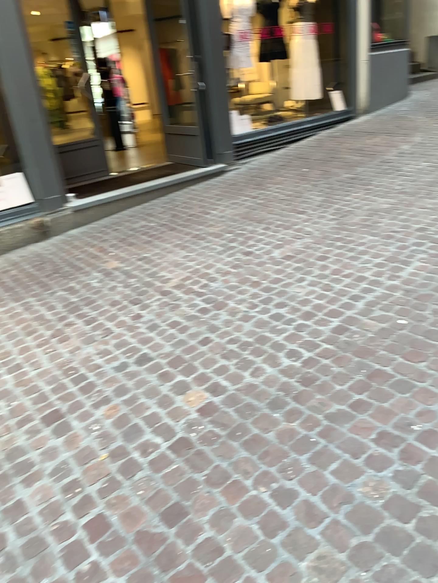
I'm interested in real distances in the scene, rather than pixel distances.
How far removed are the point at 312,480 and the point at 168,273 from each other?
7.23ft

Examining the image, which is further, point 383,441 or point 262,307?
point 262,307

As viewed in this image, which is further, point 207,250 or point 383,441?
point 207,250

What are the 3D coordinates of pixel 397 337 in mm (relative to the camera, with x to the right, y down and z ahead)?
(897, 261, 2439)

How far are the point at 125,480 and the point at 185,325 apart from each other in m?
1.17

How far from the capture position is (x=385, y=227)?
3.74 metres

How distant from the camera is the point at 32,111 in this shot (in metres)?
4.40

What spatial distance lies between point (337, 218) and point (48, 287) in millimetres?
2432

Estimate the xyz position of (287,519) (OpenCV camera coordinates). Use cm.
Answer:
(23, 79, 163)

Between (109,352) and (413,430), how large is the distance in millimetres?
1676

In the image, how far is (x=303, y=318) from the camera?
9.07ft

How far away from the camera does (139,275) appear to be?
12.3ft

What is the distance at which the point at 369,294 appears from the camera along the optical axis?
2881 mm

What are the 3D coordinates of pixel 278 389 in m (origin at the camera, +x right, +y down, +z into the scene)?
(0.28, 0.48, 2.26)

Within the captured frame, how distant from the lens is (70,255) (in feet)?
14.5

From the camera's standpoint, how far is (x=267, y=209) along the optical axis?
15.0 feet

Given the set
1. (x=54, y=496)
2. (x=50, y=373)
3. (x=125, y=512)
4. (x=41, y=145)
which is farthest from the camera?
(x=41, y=145)

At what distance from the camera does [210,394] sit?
232 centimetres

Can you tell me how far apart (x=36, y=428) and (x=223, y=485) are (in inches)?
39.6

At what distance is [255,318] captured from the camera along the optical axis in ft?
9.39

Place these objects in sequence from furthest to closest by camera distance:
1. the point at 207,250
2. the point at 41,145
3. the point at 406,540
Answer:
the point at 41,145, the point at 207,250, the point at 406,540

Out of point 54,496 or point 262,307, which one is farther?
point 262,307

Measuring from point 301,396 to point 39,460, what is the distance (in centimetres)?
118
